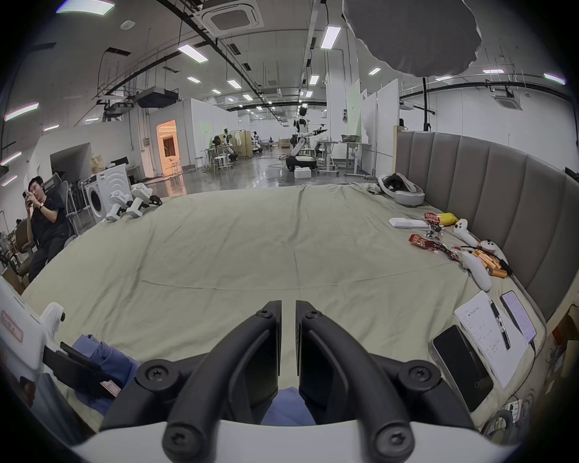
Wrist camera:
Query: Camera-to-pixel (289, 204) range? In cm, please. Leave out the unit.
Result: 73.5
Query: Is pixel (189, 248) more remote from the camera than pixel (247, 270)? Reply YES or NO.
Result: YES
Query: depth of pixel (306, 198)
In cm, please. Leave out the unit.
Result: 79.4
Query: Check the photo: how much farther is pixel (351, 128) than pixel (193, 218)? In cm, please. Leave out the unit.
Result: 290.7
